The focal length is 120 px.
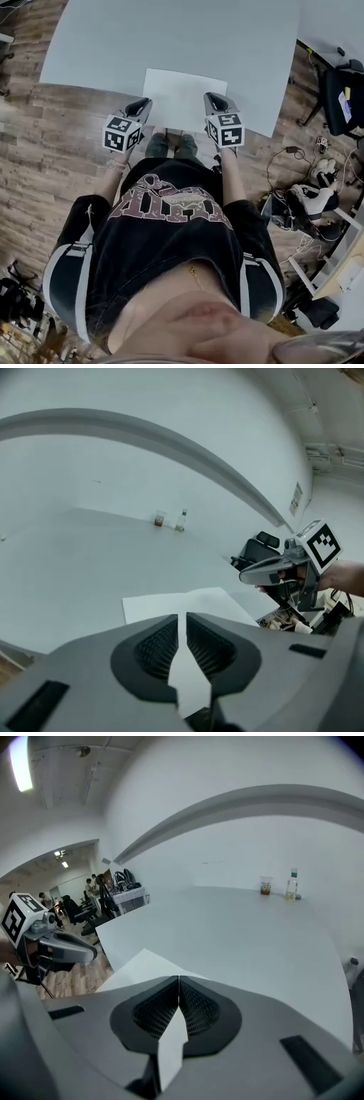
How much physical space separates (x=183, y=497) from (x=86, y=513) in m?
0.766

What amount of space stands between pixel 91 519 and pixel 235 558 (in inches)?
60.13

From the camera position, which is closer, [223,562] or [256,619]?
[256,619]

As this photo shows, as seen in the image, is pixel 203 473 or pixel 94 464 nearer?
pixel 94 464

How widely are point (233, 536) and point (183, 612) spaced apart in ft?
4.638

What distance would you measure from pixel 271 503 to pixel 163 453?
139.8cm

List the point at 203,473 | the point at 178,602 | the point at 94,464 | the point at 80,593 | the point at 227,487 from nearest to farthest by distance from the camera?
the point at 80,593, the point at 178,602, the point at 94,464, the point at 203,473, the point at 227,487

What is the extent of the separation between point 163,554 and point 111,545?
0.199 metres

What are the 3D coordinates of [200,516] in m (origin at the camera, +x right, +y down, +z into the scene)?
(0.188, -0.338, 1.141)

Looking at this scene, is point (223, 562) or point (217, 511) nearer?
point (223, 562)

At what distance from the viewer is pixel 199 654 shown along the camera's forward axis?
0.077 meters

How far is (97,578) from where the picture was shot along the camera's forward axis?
0.731 feet

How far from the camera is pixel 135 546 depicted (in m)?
0.444

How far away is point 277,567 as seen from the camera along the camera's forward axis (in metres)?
0.170

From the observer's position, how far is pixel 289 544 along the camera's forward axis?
0.179 metres

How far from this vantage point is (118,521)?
2.307 ft

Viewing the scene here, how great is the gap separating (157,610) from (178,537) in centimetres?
63.5

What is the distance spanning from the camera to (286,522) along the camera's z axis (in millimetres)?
1619

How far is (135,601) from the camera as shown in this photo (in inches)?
8.31

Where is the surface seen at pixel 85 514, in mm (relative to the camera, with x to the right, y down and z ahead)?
(-605, -229, 606)

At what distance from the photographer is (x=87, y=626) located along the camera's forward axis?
0.127m

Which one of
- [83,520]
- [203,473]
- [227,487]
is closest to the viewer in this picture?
[83,520]

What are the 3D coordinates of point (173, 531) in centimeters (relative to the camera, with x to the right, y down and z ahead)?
(-6.4, -14.4, 91.8)
